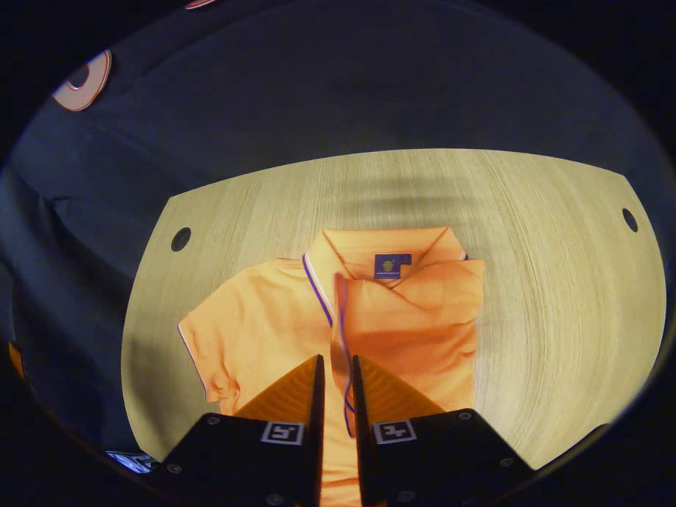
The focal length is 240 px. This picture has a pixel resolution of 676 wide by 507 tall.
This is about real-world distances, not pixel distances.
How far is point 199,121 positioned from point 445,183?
388 millimetres

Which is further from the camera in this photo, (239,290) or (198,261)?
(198,261)

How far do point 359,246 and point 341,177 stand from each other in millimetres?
145

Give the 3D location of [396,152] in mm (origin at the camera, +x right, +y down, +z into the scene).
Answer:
(95, -185, 339)

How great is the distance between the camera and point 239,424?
6.1cm

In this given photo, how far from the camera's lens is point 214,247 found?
1.113ft

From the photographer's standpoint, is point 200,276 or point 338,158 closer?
point 200,276

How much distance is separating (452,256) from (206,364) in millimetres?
330

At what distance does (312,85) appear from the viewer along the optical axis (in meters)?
0.223

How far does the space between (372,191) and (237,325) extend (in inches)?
10.44

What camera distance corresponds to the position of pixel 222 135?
1.024ft

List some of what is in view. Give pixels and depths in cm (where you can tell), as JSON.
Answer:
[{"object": "orange polo shirt", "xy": [270, 329], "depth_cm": 24.4}, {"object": "pale wood-grain table", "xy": [558, 299]}]

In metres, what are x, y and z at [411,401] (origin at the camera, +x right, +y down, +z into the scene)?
(0.036, 0.078, 0.086)

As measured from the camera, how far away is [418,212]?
0.904 ft

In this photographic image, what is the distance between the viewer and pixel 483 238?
0.236 meters

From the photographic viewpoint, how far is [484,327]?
0.617ft

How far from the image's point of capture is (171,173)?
0.394 m

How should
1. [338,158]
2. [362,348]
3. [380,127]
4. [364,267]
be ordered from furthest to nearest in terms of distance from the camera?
[338,158] > [380,127] > [364,267] > [362,348]
